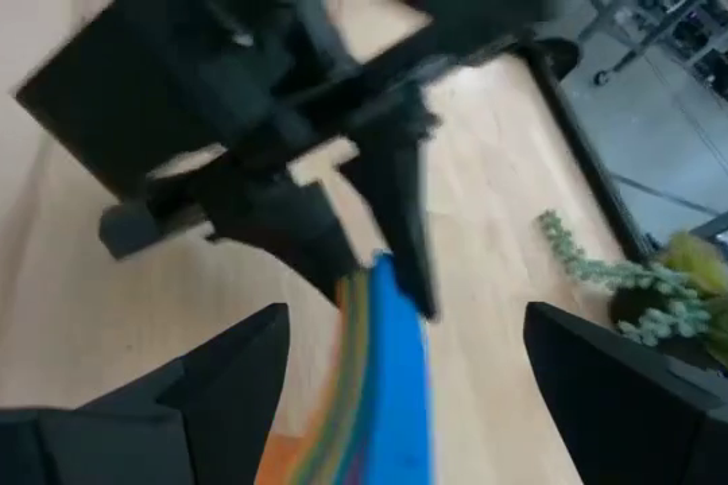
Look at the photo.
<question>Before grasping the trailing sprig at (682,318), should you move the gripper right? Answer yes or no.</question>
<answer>yes</answer>
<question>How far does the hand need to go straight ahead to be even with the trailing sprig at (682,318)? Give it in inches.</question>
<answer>6.6</answer>
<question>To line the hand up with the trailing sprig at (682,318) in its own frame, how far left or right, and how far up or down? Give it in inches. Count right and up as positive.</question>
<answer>8.3, -3.8</answer>
